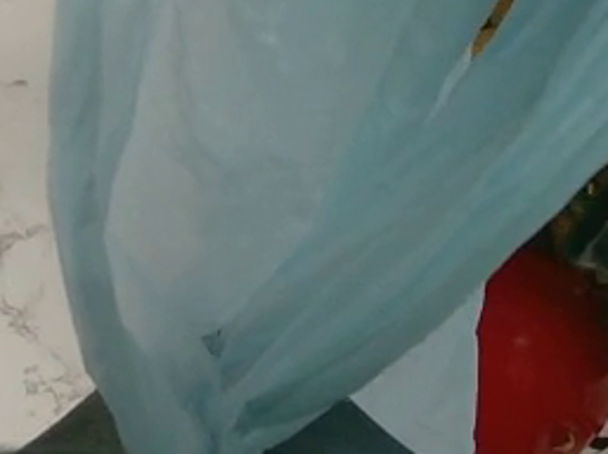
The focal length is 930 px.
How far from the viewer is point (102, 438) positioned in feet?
0.267

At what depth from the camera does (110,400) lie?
0.092 metres

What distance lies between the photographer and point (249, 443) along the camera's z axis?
8.3 cm

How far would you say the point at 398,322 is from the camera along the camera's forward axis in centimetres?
8.0

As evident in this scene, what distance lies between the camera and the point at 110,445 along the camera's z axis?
3.16 inches

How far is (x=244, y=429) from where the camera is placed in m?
0.086

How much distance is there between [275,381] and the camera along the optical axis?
3.90 inches

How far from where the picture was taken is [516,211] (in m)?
0.084
